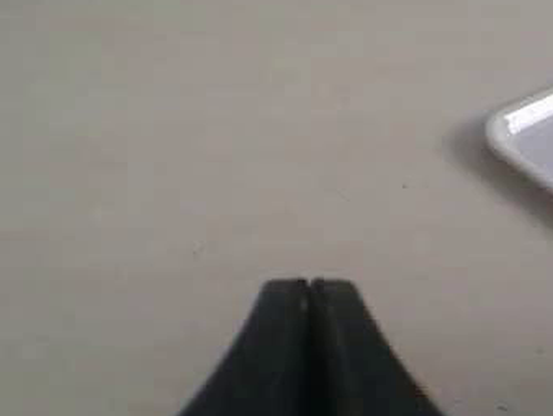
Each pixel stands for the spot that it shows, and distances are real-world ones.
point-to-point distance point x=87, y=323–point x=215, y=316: 5.5 centimeters
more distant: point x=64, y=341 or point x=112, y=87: point x=112, y=87
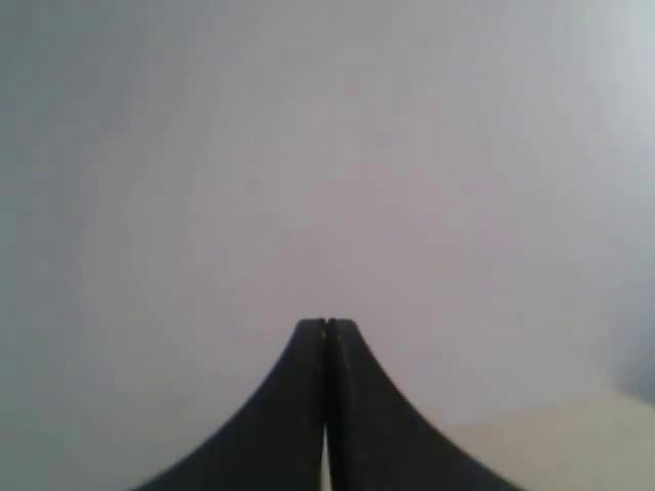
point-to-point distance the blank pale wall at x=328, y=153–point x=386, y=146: 7.7 centimeters
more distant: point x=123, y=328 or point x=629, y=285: point x=629, y=285
